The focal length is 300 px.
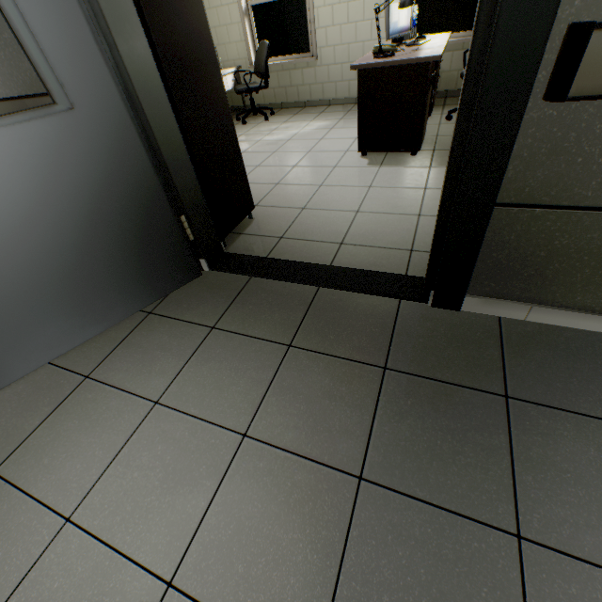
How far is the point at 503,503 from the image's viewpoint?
1.01 meters

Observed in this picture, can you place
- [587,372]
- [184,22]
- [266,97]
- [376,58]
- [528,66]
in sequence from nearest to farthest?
1. [528,66]
2. [587,372]
3. [184,22]
4. [376,58]
5. [266,97]

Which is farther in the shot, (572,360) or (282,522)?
(572,360)

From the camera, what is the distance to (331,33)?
16.3 ft

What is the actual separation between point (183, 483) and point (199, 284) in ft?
4.20

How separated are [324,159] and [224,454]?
11.1ft

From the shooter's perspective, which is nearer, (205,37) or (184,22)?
(184,22)

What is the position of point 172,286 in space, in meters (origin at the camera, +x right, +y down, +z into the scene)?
(-0.86, -0.10, 2.03)

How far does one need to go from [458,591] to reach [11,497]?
168cm

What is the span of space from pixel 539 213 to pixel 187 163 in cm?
185

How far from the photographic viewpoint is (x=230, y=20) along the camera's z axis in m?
5.36

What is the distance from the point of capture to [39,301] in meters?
1.55

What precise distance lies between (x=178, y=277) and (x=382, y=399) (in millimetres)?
1495

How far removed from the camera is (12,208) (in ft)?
4.37

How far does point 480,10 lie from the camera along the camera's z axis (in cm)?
90

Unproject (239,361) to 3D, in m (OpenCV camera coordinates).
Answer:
(-0.32, 0.32, 1.58)

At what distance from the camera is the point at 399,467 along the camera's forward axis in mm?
1128

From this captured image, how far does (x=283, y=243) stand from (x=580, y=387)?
190 centimetres

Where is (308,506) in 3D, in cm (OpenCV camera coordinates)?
(3, 73, 107)

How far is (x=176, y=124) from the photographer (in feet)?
5.69

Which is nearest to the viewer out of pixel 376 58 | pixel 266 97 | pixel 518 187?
pixel 518 187

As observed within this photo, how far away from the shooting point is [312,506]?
1.07 metres

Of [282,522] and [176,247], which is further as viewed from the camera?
[176,247]
